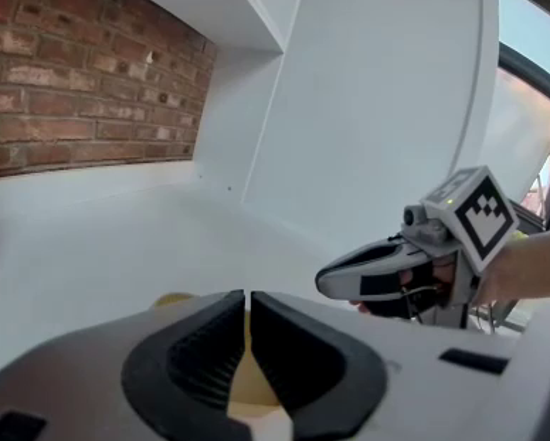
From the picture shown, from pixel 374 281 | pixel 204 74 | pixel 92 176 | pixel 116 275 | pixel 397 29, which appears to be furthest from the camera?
pixel 204 74

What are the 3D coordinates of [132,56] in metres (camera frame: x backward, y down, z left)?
(-0.388, -0.432, 0.375)

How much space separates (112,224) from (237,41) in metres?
0.621

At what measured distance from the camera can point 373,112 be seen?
1.794 feet

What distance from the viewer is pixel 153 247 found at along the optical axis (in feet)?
1.214

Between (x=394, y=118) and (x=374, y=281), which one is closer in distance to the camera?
(x=374, y=281)

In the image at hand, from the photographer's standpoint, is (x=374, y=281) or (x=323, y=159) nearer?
(x=374, y=281)

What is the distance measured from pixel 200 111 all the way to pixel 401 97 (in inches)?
28.82

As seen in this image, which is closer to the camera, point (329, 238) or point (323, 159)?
point (323, 159)

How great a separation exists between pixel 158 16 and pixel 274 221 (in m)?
0.722

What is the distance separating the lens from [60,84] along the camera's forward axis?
264 millimetres

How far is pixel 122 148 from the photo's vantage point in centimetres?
51.0

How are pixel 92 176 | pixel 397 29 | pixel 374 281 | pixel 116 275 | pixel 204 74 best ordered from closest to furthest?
pixel 374 281, pixel 116 275, pixel 92 176, pixel 397 29, pixel 204 74

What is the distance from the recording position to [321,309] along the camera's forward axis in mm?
89

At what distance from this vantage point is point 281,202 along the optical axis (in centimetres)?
69.6

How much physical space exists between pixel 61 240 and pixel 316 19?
860mm

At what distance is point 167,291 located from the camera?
0.983 feet

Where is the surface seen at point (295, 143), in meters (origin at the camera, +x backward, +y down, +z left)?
(-0.627, -0.232, -0.066)

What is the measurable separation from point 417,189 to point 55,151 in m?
0.965

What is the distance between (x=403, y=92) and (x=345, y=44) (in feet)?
0.726

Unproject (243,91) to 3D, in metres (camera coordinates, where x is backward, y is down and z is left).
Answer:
(-0.605, -0.415, 0.096)

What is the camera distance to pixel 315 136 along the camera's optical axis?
60.7 centimetres

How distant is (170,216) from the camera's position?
1.610ft
